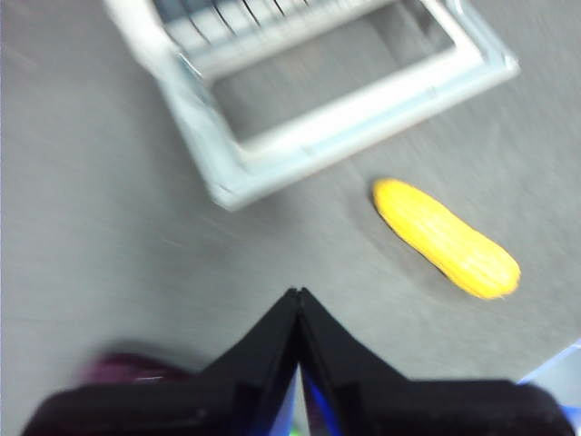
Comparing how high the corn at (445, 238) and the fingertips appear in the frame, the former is higher.
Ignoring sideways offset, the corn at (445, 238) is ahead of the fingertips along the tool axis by 7.7 in.
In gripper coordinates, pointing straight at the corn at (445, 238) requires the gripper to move down.
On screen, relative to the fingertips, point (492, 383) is lower.
